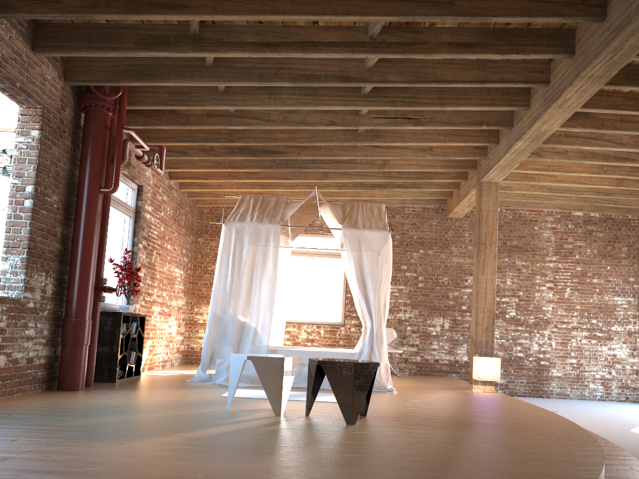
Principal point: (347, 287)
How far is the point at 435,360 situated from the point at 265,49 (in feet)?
23.5

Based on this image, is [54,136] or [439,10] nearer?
[439,10]

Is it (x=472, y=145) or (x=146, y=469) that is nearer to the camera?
(x=146, y=469)

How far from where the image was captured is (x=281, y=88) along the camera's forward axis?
6179 mm

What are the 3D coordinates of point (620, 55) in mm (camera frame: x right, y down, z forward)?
(2257, -1920, 4555)

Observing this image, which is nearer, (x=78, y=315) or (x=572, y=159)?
(x=78, y=315)

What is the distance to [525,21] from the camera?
4.51m

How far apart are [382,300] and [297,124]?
249cm

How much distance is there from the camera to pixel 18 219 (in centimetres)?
509

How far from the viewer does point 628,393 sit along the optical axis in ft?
35.1

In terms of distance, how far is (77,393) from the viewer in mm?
5354

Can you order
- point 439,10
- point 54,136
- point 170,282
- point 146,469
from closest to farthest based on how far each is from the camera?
point 146,469 < point 439,10 < point 54,136 < point 170,282

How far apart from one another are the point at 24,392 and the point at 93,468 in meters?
3.09

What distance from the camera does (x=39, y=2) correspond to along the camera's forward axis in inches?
172

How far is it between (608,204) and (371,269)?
5.70 metres

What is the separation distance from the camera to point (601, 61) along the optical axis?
467cm

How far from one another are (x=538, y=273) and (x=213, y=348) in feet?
22.2

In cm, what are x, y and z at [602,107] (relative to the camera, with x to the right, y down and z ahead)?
(289, -204, 624)

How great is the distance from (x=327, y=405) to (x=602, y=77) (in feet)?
13.0

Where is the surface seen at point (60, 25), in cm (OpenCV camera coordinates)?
(-260, -237, 497)

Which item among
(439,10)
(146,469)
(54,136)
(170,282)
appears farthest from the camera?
(170,282)

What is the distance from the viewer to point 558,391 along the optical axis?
10671mm

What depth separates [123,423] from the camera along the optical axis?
3.85 m
